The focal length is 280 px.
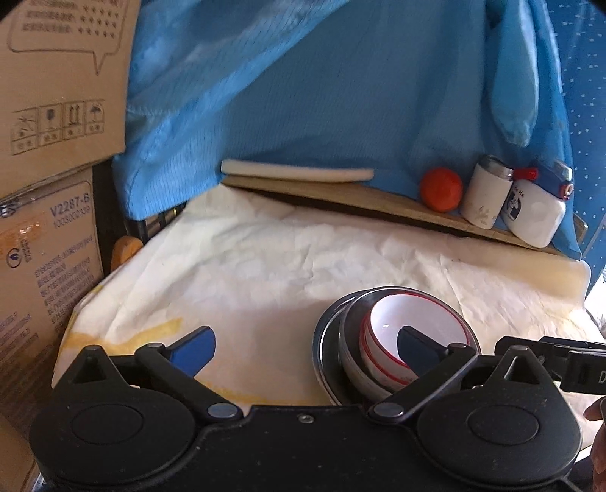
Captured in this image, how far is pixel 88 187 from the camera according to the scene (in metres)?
0.210

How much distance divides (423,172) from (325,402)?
15.04 inches

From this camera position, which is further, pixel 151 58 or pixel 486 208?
pixel 486 208

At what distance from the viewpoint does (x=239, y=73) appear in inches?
10.06

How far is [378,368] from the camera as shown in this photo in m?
0.183

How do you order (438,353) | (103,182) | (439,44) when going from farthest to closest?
(439,44)
(103,182)
(438,353)

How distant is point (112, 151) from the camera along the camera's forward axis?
0.632 ft

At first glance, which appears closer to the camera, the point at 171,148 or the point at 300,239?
the point at 171,148

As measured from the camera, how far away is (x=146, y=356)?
0.084 meters

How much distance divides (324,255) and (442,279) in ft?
0.577

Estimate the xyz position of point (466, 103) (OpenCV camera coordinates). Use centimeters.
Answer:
(23.7, -23.2, 32.4)

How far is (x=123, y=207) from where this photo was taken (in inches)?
10.53

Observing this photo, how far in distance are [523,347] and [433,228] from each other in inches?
16.16

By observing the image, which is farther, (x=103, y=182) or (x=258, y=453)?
(x=103, y=182)

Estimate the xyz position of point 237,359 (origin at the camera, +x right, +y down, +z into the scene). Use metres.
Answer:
(-0.059, 0.084, 0.227)

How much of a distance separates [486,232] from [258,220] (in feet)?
1.215

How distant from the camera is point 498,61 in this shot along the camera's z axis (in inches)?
9.85

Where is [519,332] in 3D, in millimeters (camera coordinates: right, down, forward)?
(292, 99, 299)

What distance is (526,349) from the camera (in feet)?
0.265

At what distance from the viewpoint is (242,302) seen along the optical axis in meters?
0.286

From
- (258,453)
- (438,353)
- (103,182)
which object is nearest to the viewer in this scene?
(258,453)

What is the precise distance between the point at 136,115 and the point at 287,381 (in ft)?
0.886

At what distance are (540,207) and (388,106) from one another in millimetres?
298
